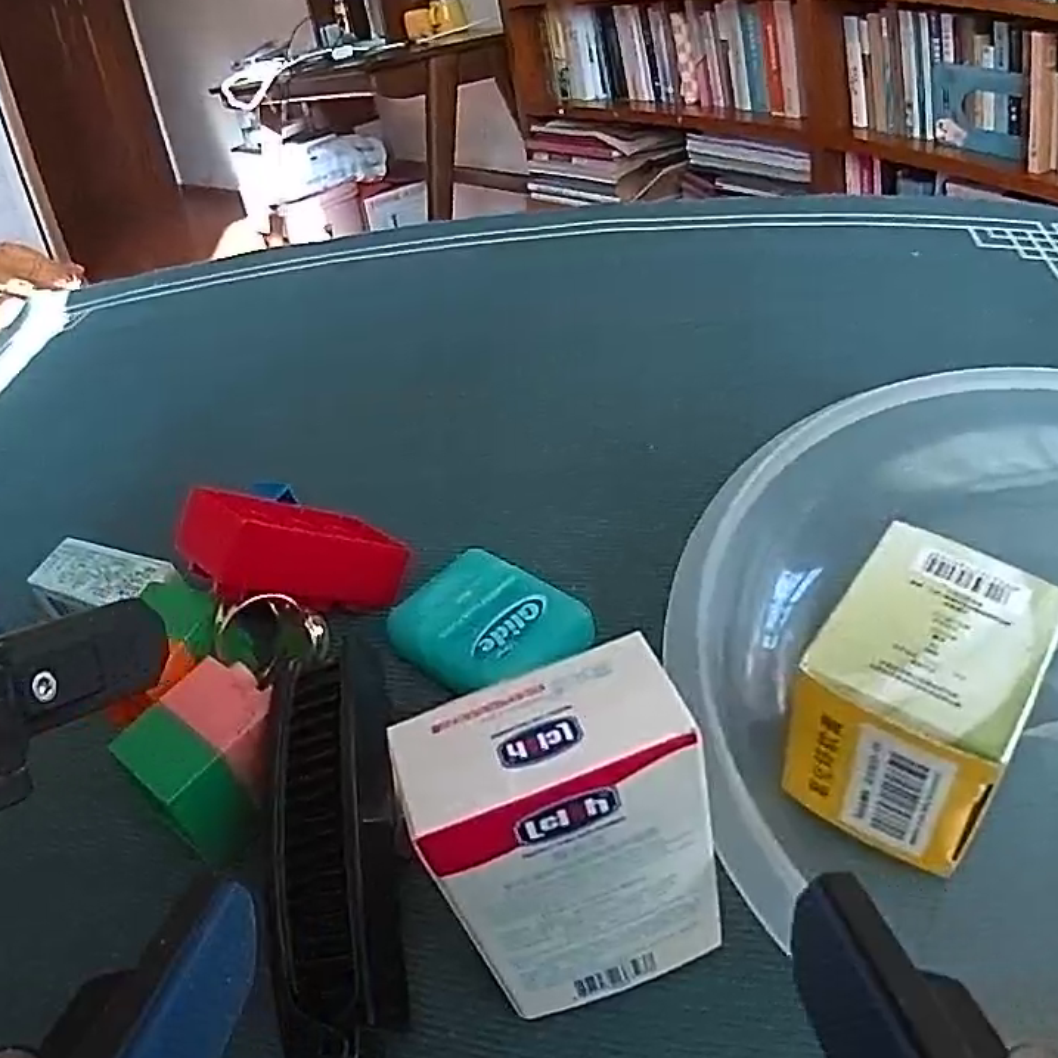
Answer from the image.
Q1. Does dragging the yellow box at (920,676) rightward take it away from the middle of the image?
A1. yes

Q2. If you push the yellow box at (920,676) toward the centre of the photo, on which side of it are you, right or left?
A2. right

